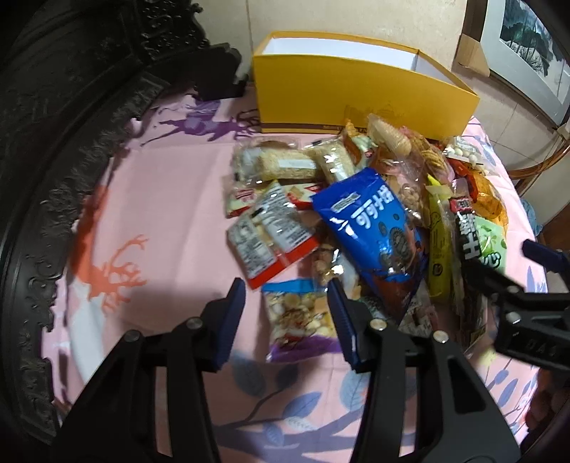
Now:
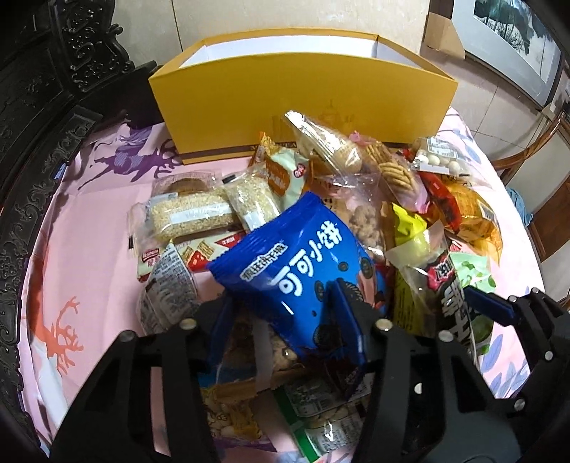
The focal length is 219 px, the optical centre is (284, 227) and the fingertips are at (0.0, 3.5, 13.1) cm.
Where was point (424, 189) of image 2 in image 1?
[452, 170]
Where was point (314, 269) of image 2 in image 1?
[377, 213]
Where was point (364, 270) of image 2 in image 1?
[408, 224]
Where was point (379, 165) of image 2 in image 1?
[421, 152]
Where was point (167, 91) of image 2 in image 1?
[266, 70]
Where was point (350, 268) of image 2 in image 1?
[400, 219]
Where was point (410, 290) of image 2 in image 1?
[443, 227]
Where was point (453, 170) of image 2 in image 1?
[472, 160]
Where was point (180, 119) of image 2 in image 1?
[271, 95]
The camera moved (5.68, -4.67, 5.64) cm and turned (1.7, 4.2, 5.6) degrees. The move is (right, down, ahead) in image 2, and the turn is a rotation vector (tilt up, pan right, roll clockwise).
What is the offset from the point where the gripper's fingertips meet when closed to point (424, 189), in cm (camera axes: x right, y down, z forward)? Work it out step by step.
Same point in image 1: (452, 170)
Lens distortion: too large to triangulate
Depth ~ 15.8 cm
Right of the camera ~ 12.0 cm
Down from the camera ~ -3.2 cm
Offset = (right, down, depth) - fingertips = (12.0, -3.2, 15.8) - (0.0, 3.5, 13.1) = (12.0, -6.7, 2.7) cm
Between the fingers? no
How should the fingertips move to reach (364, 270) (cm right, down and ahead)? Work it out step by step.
Same point in image 1: (408, 224)
Lens distortion: too large to triangulate
Depth ~ 13.8 cm
Right of the camera ~ 5.4 cm
Down from the camera ~ 2.9 cm
Offset = (right, down, depth) - fingertips = (5.4, 2.9, 13.8) - (0.0, 3.5, 13.1) = (5.4, -0.6, 0.7) cm
Between the fingers? no
